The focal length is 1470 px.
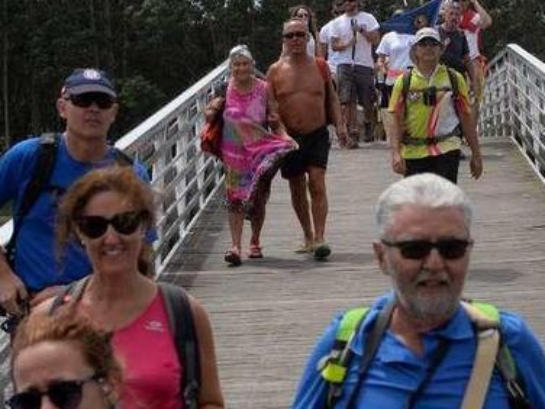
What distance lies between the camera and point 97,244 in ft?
11.4

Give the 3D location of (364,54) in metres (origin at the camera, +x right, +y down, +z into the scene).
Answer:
(0.87, -1.42, 13.81)

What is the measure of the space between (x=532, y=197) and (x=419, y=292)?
8.38 metres

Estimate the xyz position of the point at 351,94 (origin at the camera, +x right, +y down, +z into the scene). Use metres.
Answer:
(0.77, -1.07, 14.27)

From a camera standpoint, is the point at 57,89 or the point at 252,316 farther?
the point at 57,89

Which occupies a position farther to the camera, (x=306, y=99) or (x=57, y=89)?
(x=57, y=89)

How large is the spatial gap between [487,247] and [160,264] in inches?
81.0

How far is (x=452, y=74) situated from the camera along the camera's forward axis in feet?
26.2

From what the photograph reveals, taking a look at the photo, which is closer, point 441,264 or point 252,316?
point 441,264

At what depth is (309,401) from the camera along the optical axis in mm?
2927

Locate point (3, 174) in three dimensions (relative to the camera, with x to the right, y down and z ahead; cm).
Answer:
(-85, -10, 470)

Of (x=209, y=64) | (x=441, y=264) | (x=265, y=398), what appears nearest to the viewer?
(x=441, y=264)

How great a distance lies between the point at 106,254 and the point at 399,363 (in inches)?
36.2

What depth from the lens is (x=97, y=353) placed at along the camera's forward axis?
2.64m

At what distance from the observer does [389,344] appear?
9.40ft

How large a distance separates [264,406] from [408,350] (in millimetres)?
3324

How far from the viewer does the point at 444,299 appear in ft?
9.22

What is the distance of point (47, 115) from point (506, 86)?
3903 cm

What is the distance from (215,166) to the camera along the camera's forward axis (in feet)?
40.0

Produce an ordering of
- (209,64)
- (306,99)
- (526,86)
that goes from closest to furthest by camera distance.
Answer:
1. (306,99)
2. (526,86)
3. (209,64)

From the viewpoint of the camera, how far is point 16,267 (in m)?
4.80

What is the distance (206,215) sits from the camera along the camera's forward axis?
1099 centimetres

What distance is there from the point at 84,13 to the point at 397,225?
1873 inches
